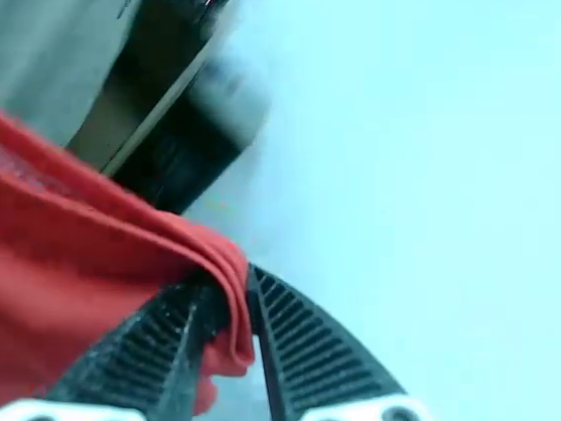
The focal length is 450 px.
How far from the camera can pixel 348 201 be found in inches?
35.12

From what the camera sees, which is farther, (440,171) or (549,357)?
(440,171)

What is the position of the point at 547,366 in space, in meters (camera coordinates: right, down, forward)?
(0.313, 0.183, 0.546)

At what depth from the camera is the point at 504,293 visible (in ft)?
2.06

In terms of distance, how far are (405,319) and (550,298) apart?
0.684 ft

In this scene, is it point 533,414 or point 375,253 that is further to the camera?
point 375,253

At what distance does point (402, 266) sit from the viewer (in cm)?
75.8

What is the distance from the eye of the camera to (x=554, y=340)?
553mm

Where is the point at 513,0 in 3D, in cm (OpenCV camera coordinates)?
(38.9, -35.1, 76.6)

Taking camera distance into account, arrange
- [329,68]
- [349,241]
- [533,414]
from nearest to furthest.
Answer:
1. [533,414]
2. [349,241]
3. [329,68]

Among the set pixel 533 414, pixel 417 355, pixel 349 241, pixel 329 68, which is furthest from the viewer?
pixel 329 68

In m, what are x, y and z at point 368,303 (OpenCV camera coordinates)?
(0.151, 0.158, 0.781)

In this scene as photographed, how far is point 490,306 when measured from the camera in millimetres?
633

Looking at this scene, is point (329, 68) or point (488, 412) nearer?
point (488, 412)

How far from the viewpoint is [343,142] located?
0.96 m

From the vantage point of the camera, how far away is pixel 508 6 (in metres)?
0.77

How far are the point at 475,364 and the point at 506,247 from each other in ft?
0.55

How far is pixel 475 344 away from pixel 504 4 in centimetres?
56.2

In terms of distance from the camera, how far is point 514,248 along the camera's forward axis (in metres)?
0.64

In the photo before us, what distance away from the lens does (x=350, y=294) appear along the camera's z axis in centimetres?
81.3

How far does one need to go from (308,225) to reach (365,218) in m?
0.14

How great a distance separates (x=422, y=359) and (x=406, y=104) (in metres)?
0.46

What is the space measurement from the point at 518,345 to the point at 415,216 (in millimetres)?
256
